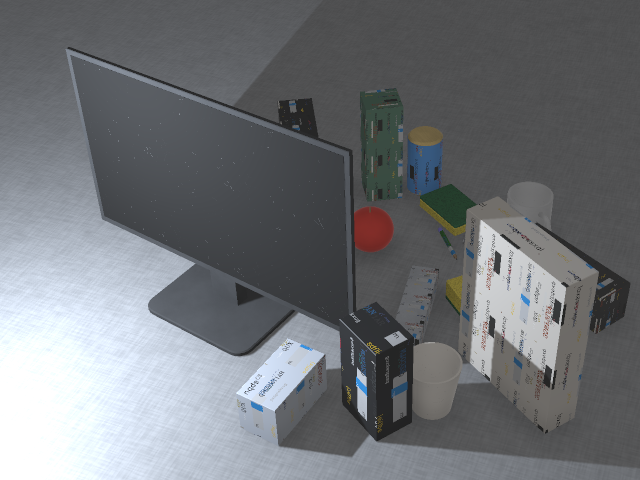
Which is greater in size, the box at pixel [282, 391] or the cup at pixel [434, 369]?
the box
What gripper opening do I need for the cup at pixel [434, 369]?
0.06m
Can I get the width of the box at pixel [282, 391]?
0.10m
